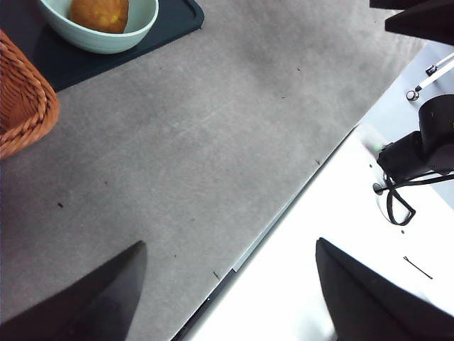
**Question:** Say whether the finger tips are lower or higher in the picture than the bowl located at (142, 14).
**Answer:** lower

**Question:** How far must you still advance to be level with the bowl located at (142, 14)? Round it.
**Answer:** 30 cm

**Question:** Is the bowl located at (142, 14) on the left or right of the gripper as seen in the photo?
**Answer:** left

